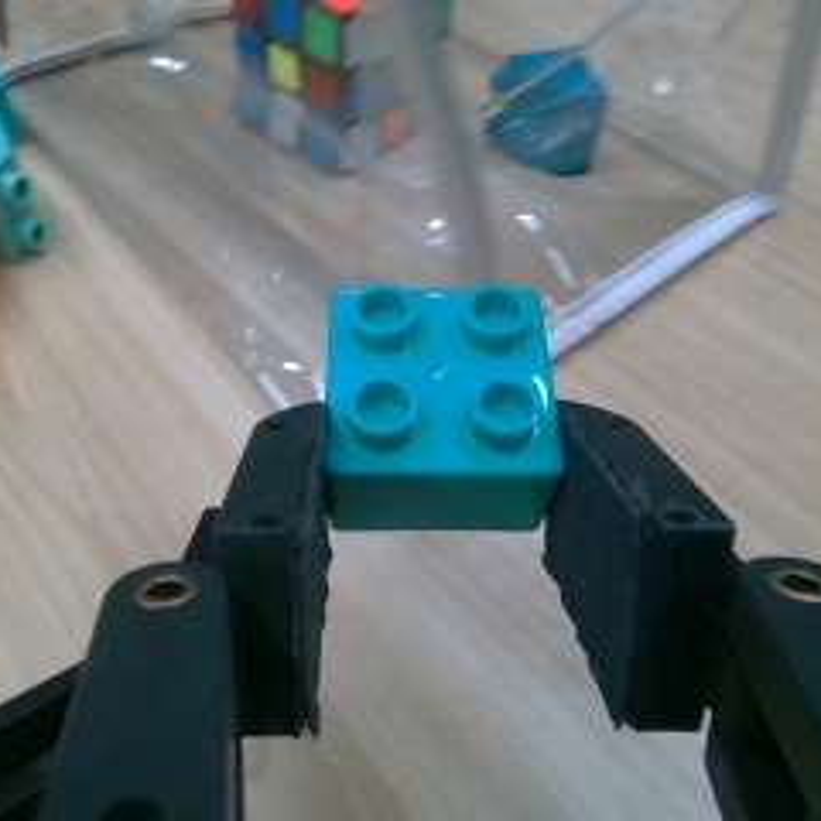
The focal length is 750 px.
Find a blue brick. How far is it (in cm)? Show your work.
Position in the image: (545, 107)
Edge pixels: (547, 53), (547, 169)
Size in the image = 169 − 53 = 116 px
True size ≈ 4.5 cm
Distance from the camera = focal length × true size ÷ size in the image = 750 × 4.5 ÷ 116 = 29.1 cm
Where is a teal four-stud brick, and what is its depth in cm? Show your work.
Position in the image: (439, 408)
Edge pixels: (444, 289), (444, 528)
Size in the image = 528 − 289 = 239 px
True size ≈ 3.1 cm
Distance from the camera = focal length × true size ÷ size in the image = 750 × 3.1 ÷ 239 = 9.7 cm
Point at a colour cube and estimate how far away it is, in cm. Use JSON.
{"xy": [326, 63], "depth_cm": 23.9}
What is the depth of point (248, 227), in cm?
24.8
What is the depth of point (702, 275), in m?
0.243
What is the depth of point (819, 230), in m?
0.262
